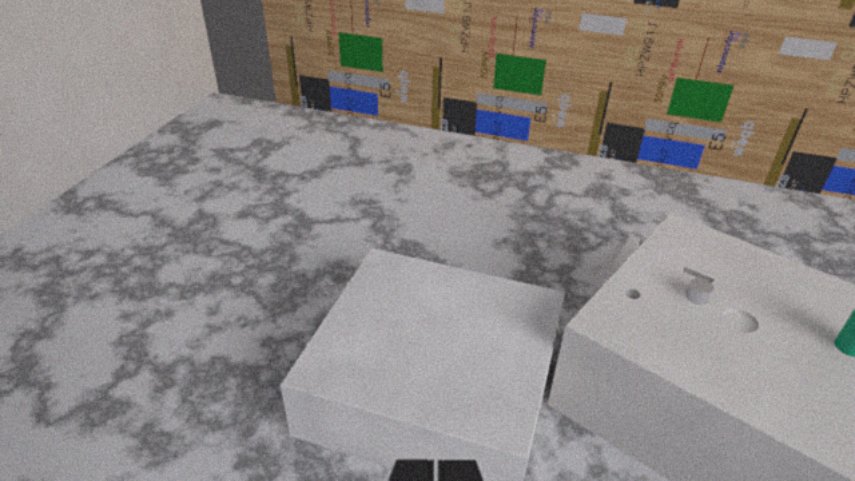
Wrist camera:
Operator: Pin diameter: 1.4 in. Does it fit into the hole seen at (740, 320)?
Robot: No
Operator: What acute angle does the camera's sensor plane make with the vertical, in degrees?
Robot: 37°
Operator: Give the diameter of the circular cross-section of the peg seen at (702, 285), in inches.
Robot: 0.6 in
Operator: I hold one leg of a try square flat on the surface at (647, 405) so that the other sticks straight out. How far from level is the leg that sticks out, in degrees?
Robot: 0°
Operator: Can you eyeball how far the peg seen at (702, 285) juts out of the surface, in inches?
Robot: 0.4 in
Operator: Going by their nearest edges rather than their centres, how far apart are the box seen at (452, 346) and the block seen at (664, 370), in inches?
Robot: 0.2 in
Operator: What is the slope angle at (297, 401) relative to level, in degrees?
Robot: 90°
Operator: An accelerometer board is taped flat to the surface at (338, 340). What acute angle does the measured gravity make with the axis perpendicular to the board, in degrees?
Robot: 0°
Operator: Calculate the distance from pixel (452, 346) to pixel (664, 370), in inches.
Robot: 5.1 in
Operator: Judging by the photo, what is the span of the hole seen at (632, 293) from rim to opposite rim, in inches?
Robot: 0.4 in
